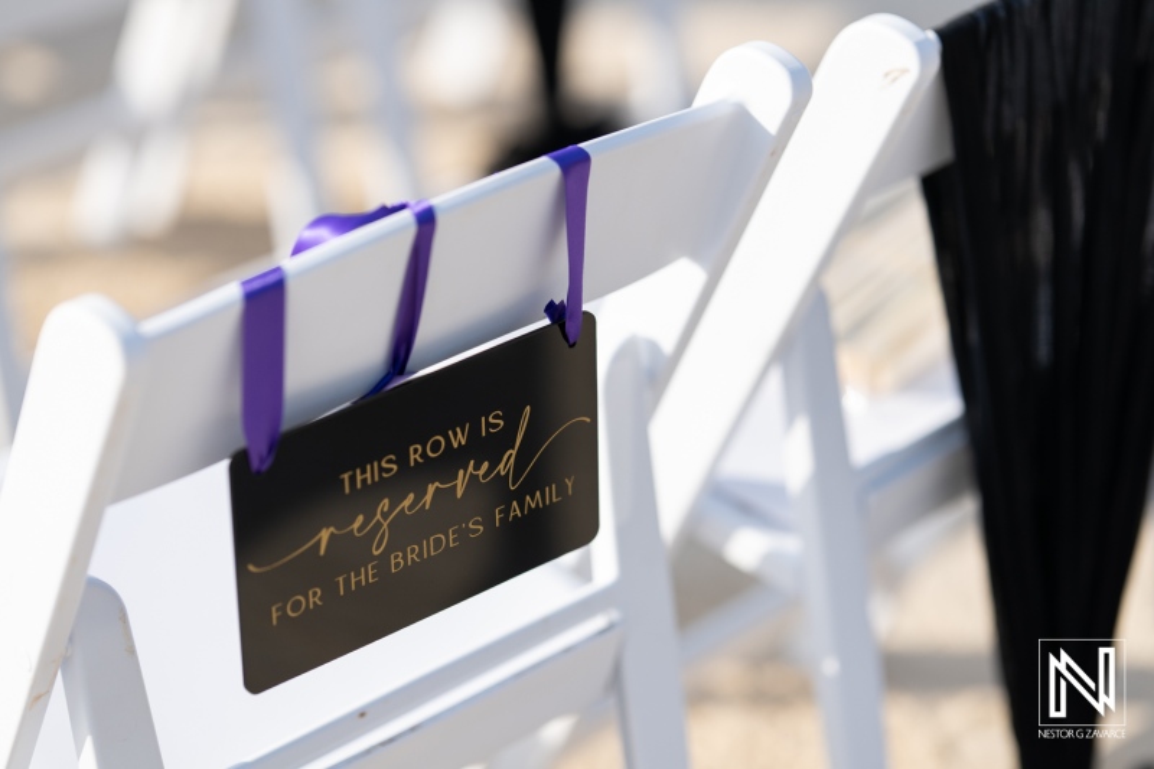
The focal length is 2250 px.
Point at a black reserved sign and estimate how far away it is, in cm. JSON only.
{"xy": [414, 501], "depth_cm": 114.3}
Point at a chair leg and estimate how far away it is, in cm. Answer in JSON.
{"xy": [830, 550], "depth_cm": 146.0}
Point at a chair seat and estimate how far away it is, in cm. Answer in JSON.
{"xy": [876, 459], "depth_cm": 153.1}
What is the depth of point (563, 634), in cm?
130.4
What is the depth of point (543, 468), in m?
1.204
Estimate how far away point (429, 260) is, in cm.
106.5
